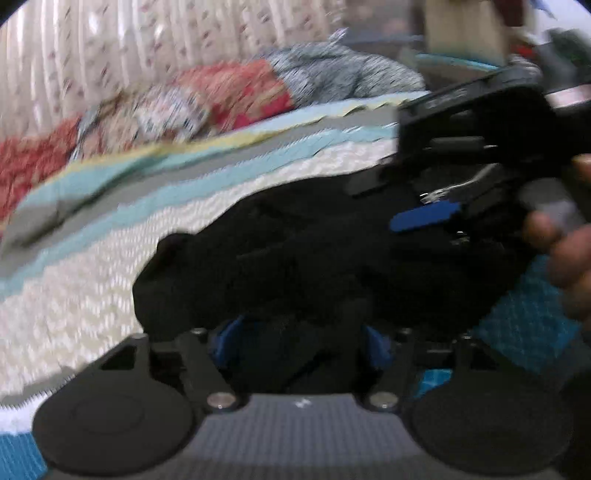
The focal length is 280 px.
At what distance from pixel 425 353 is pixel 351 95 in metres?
0.826

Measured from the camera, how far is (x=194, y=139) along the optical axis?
1.858 feet

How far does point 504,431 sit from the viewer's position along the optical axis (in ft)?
0.126

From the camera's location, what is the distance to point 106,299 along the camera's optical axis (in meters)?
0.243

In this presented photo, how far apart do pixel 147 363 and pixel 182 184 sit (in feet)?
1.469

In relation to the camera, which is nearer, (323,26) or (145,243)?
(145,243)

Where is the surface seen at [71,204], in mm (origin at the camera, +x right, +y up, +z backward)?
(-533, 113, -460)

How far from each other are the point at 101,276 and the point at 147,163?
13.40 inches

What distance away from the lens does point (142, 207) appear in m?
0.412

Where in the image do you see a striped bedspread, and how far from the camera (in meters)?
(92, 281), 0.272 meters

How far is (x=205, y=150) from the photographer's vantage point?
0.536m

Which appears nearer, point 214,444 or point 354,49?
point 214,444

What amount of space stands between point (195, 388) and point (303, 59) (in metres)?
0.887

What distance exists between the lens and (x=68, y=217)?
465mm

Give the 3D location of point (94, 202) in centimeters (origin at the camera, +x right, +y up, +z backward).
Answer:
(-47.0, 11.6, -48.6)

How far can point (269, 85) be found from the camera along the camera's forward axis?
0.620m

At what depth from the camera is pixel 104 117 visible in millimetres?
627

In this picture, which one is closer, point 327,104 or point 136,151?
point 136,151
